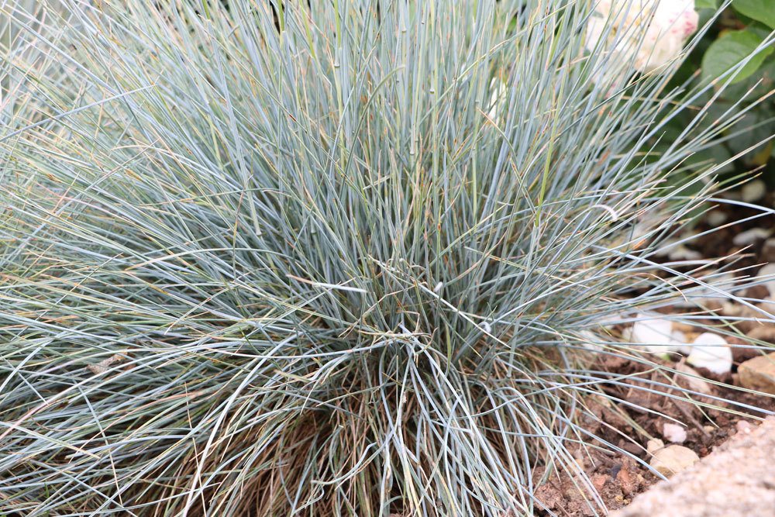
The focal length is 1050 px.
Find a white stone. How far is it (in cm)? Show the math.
Location: (653, 335)
Opposite edges: (632, 325), (679, 346)
Size in the image = √((679 − 632)² + (346 − 325)²) = 51 px
Physical size ≈ 3.8 cm
Depth = focal length × physical size / size in the image = 1050 × 3.8 / 51 = 78.2 cm
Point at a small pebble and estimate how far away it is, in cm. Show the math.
Location: (673, 460)
Opposite edges: (649, 464), (698, 456)
Size in the image = √((698 − 649)² + (464 − 456)²) = 50 px
Physical size ≈ 3.2 cm
Depth = focal length × physical size / size in the image = 1050 × 3.2 / 50 = 67.2 cm
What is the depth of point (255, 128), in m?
0.667
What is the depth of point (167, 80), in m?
0.684
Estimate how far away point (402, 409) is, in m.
0.657
